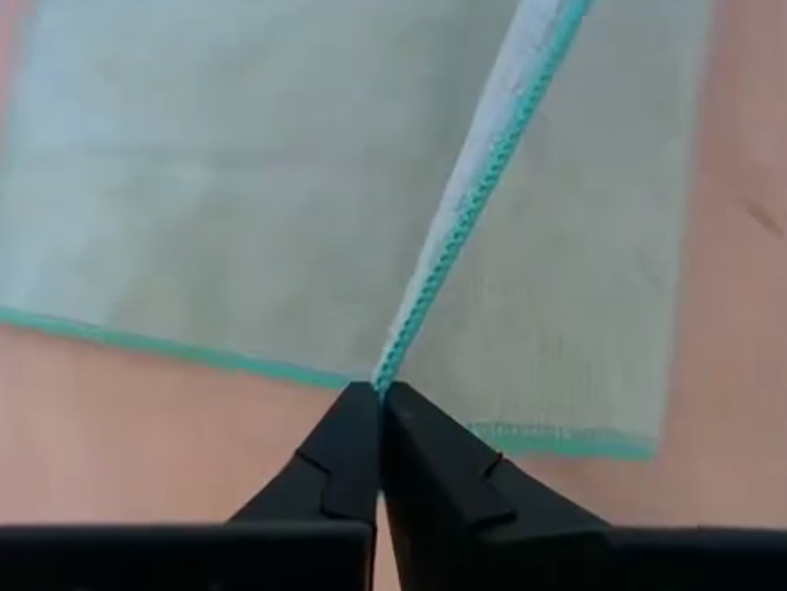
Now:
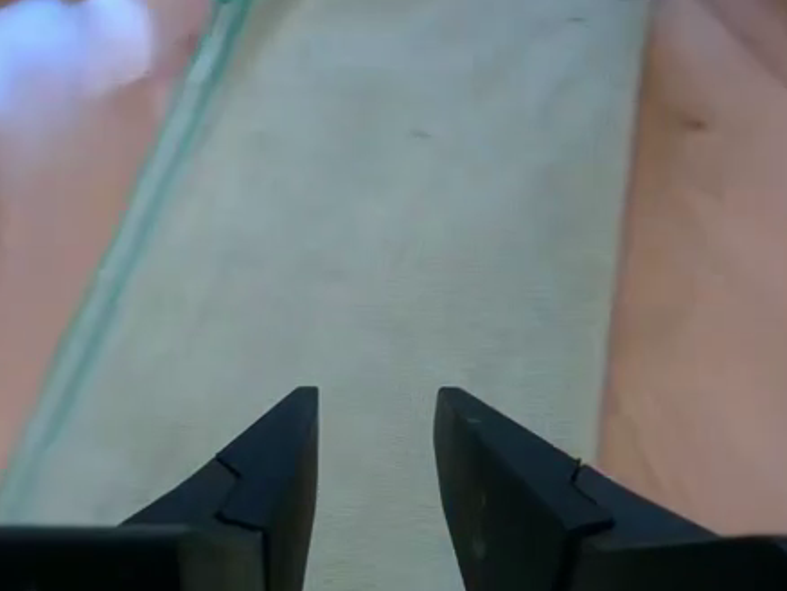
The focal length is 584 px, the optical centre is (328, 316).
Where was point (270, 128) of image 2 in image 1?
out of view
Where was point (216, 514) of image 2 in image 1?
on the gripper
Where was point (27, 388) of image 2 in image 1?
[9, 18]
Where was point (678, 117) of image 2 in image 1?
out of view
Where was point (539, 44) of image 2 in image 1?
out of view
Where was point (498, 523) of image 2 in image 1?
on the gripper
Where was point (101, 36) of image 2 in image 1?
out of view
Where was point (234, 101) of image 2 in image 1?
out of view
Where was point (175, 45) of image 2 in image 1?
out of view
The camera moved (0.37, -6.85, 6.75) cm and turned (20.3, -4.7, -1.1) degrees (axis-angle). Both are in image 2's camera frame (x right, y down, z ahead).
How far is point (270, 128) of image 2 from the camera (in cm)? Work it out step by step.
In image 1: out of view, so can't triangulate
Depth by eye ≈ 26.8 cm
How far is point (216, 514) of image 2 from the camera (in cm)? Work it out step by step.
In image 1: it moves with the camera, so can't triangulate
Depth by eye ≈ 6.1 cm
